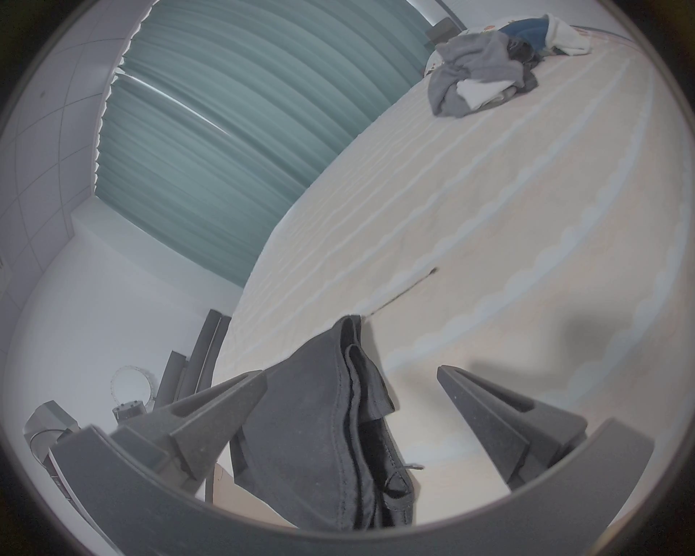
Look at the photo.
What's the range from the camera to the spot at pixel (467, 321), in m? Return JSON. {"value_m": 0.123}
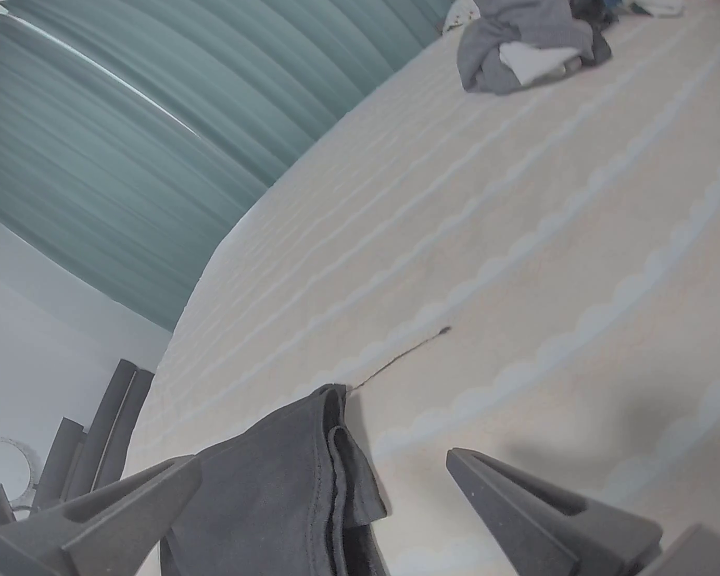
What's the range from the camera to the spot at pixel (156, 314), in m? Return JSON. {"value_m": 1.952}
